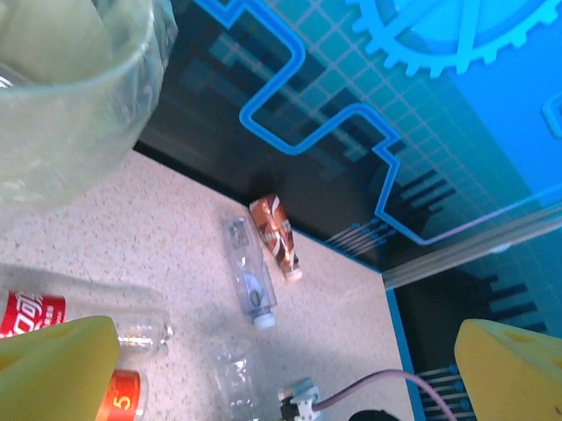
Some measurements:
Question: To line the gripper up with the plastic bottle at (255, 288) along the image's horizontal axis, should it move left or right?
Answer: left

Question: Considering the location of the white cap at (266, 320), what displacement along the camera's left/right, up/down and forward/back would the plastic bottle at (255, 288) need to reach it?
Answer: 18 mm right, then 47 mm down, then 6 mm back

